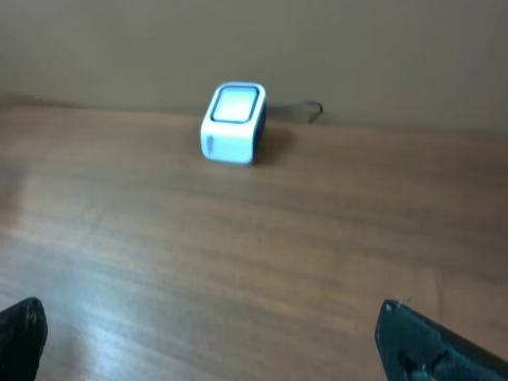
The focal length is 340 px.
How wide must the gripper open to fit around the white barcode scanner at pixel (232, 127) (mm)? The breadth of the white barcode scanner at pixel (232, 127) is about 97 millimetres.
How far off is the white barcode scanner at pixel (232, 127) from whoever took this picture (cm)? The white barcode scanner at pixel (232, 127) has a depth from the camera of 54.1 centimetres.
